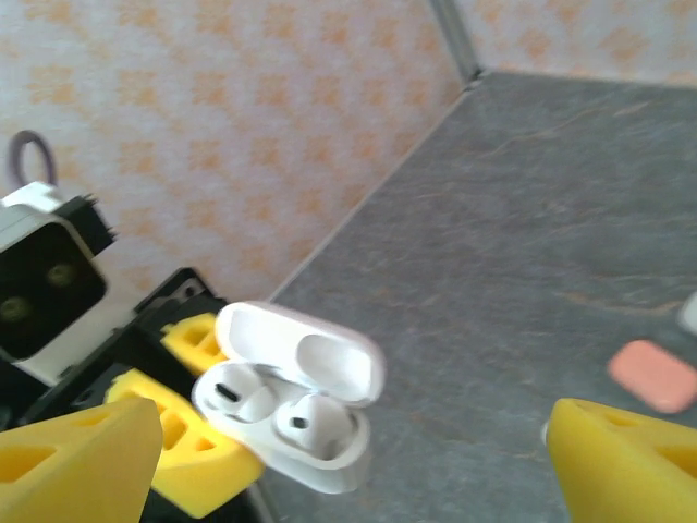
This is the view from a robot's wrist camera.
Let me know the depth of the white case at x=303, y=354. Estimated at 13.0 centimetres.
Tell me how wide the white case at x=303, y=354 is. Roughly 5.3 centimetres.
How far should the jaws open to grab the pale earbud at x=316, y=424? Around 2.2 centimetres across.
